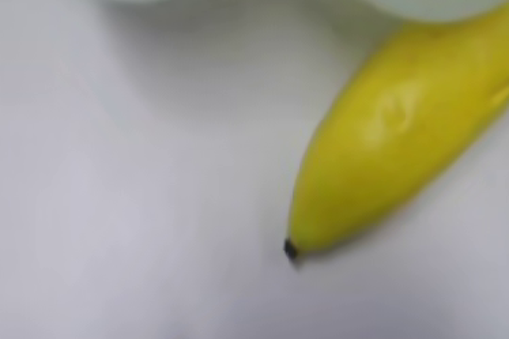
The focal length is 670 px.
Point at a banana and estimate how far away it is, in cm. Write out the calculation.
Pixel: (437, 85)
Edge pixels: (422, 24), (496, 115)
Span in pixels = √((496 - 422)² + (115 - 24)²) = 117 px
Physical span ≈ 2.8 cm
Distance from the camera = focal length × physical span / span in pixels = 670 × 2.8 / 117 = 16.0 cm
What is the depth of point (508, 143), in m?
0.180
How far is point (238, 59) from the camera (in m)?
0.186
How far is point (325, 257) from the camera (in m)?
0.179
